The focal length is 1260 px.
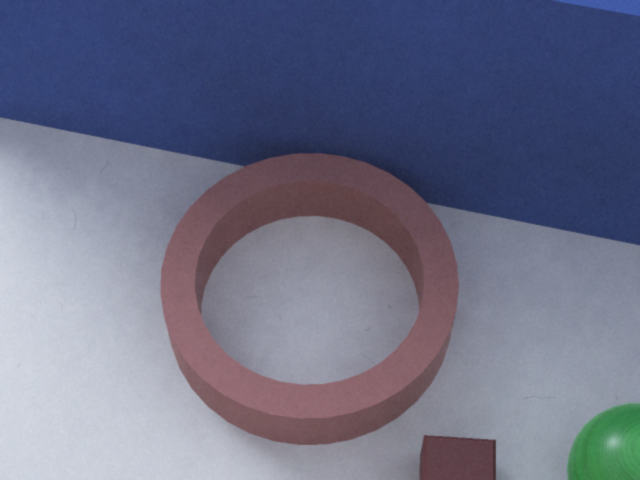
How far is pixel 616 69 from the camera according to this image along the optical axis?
37.1cm

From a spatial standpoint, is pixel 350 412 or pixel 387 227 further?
pixel 387 227

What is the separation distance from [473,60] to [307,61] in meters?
0.055

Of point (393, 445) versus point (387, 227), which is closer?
point (393, 445)

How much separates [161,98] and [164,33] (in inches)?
1.49

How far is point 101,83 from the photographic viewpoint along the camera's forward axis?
0.442m

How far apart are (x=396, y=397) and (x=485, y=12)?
0.407 feet

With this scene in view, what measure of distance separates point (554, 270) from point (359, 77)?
10.3 cm

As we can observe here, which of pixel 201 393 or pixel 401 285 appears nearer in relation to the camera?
pixel 201 393

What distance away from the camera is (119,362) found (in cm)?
42.9

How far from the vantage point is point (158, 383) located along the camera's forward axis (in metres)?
0.426

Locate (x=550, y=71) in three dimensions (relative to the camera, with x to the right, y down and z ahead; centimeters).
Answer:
(6.9, -5.1, 37.9)

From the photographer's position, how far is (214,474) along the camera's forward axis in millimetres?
410

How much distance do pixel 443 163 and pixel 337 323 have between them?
0.217 feet

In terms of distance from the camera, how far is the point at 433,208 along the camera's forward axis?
0.459 metres

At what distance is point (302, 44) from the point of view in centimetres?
39.6

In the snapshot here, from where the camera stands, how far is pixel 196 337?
16.04 inches

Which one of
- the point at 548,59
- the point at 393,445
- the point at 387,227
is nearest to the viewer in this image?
the point at 548,59

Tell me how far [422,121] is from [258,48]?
0.195 ft

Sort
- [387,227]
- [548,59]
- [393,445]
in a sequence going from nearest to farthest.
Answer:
[548,59] < [393,445] < [387,227]

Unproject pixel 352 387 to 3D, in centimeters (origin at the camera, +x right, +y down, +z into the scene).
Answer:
(1.0, 4.7, 39.9)

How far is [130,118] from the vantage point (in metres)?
0.458

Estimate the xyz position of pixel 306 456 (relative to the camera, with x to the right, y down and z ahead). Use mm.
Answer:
(-4, 71, 413)
